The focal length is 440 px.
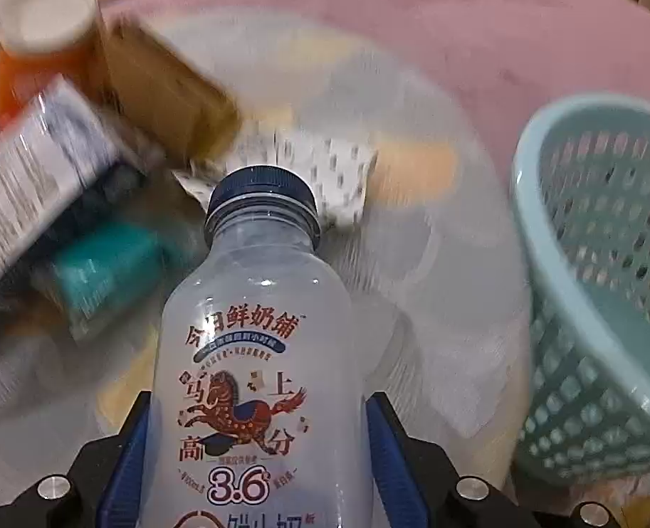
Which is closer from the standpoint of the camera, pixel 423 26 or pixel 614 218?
pixel 614 218

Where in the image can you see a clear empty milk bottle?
[253, 476]

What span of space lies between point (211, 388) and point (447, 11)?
0.89 m

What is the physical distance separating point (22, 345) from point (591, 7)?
1.24m

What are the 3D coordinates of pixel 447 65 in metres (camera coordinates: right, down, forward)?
(0.196, -0.308, 0.617)

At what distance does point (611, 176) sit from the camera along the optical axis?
0.30 metres

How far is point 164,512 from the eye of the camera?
0.08 m

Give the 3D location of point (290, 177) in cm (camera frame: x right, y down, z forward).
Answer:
(-1.2, -3.0, 14.9)

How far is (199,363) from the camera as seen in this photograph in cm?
9.8

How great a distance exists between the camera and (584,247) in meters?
0.36

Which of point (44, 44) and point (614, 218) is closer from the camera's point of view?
point (44, 44)

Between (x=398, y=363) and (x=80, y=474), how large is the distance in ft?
0.37

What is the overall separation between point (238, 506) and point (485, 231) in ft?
0.50

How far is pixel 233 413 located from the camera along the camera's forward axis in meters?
0.09

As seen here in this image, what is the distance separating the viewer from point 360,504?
86mm

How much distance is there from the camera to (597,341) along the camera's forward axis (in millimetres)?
155

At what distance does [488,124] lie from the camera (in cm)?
52.2
